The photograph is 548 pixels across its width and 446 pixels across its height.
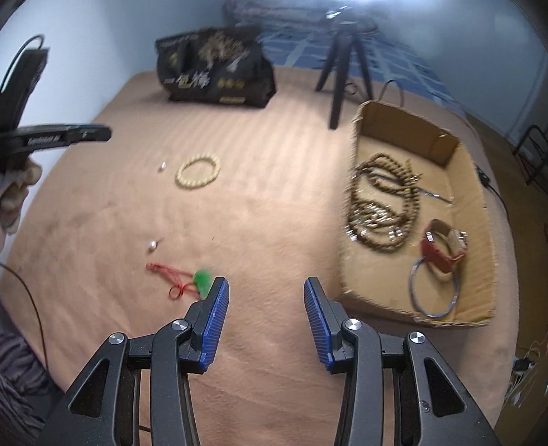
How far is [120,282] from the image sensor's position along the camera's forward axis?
202 millimetres

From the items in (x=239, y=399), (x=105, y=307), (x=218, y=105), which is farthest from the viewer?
(x=218, y=105)

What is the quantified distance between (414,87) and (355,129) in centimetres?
49.0

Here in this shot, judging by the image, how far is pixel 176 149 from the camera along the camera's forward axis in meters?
0.30

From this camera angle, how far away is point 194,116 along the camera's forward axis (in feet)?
1.13

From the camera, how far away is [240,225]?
23.2 cm

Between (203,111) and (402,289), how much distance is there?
408mm

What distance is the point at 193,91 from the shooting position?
0.35 m

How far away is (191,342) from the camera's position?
0.06 m

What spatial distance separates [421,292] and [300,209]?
0.16m

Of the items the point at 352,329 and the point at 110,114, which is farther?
the point at 110,114

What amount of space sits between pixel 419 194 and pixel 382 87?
0.34 meters

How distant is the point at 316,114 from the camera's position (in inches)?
13.18

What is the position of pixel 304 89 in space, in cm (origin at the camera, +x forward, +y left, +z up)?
(38.2, -6.3, 26.7)

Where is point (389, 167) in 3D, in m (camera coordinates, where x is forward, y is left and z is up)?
(0.250, -0.149, 0.071)

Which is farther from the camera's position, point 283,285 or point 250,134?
point 250,134

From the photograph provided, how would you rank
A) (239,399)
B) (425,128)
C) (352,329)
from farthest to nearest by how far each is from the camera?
(425,128)
(239,399)
(352,329)

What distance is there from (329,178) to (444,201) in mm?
170

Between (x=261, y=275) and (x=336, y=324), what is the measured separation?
0.14m

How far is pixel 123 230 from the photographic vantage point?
234mm

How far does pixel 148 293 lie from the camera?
0.645 feet

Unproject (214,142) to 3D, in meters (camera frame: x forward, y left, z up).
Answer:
(0.303, 0.087, 0.120)

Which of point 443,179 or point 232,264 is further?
point 443,179
